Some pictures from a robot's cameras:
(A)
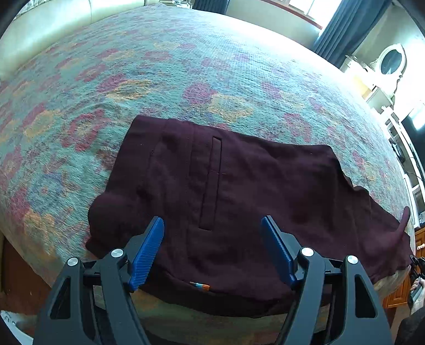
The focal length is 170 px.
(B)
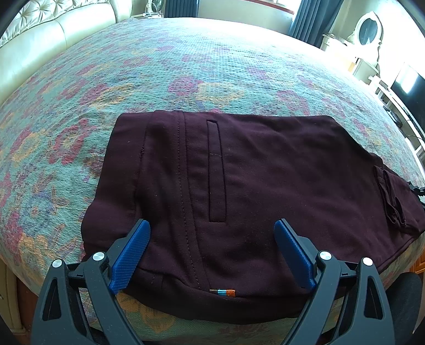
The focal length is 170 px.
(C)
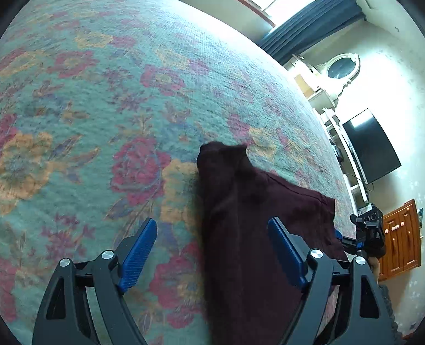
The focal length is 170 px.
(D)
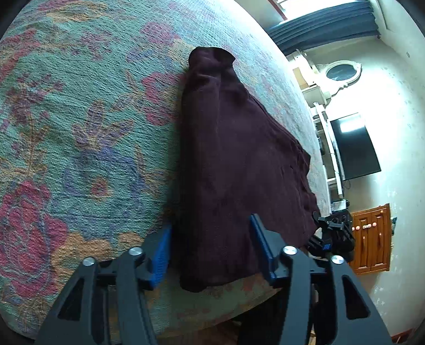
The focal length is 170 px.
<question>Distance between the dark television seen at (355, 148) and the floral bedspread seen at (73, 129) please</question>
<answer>2364 millimetres</answer>
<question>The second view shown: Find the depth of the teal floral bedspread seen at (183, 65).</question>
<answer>298 millimetres</answer>
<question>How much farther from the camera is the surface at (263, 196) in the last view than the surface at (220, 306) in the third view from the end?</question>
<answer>94 millimetres</answer>
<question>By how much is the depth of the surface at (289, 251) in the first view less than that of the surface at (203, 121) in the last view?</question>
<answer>56 millimetres</answer>
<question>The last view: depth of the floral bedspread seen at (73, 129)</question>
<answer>82 millimetres</answer>
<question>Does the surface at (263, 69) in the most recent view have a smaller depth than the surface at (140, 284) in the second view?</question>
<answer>no</answer>
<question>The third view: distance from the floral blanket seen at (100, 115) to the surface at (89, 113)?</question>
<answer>12 millimetres</answer>
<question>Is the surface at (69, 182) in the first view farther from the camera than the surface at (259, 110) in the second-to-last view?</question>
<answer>no</answer>
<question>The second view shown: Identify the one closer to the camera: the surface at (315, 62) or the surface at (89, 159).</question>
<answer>the surface at (89, 159)</answer>
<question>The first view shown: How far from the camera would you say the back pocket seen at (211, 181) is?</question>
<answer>168 millimetres</answer>
